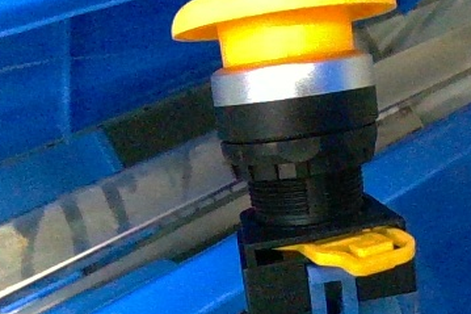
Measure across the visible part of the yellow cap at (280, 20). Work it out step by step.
Physical span ≈ 3.7 cm
Edges: (172, 31), (391, 9)
Apparent span = √((391 - 172)² + (31 - 9)²) = 220 px
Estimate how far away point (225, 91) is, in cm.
8.4
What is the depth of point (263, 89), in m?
0.080
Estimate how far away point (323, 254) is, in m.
0.086
